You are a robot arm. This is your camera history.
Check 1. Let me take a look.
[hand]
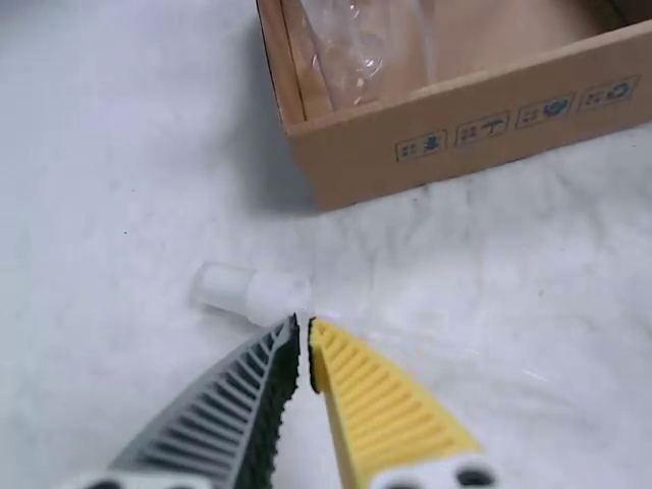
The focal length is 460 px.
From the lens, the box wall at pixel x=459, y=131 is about 6.6 inches away.
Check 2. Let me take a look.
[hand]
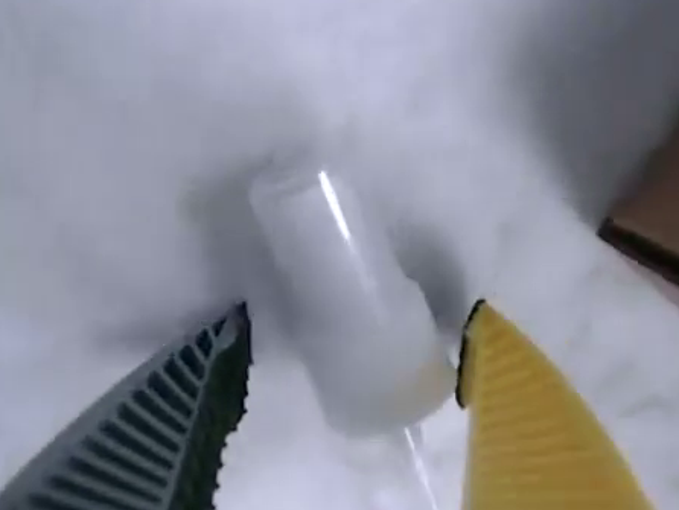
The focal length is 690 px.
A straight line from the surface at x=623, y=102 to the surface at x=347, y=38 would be 2.2 inches long.
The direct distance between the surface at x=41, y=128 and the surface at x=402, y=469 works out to 3.7 inches.
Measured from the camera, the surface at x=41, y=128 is 4.5 inches away.
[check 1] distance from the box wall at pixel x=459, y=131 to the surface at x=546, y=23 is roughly 3.9 inches
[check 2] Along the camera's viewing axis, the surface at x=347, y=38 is 4.8 inches out.
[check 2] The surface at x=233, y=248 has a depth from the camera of 4.9 inches.
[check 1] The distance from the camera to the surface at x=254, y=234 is 7.9 inches.
